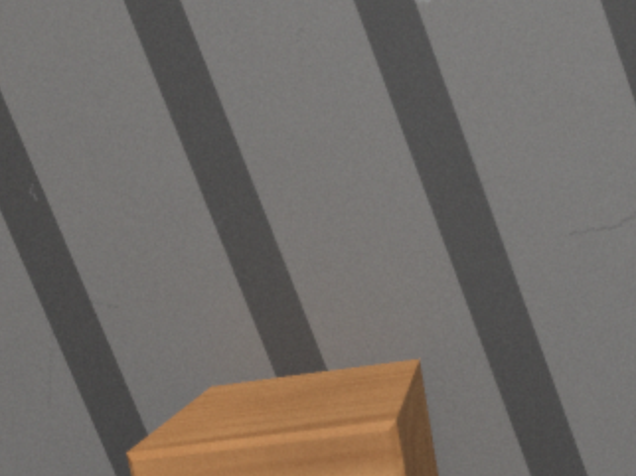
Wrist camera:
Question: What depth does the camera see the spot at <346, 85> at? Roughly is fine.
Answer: 151mm

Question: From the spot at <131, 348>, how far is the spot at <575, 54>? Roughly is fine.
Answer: 96mm

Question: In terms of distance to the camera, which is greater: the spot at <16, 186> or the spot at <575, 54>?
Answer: the spot at <16, 186>

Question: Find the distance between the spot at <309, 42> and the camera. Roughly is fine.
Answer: 152mm

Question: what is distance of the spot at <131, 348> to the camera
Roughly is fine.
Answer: 164mm

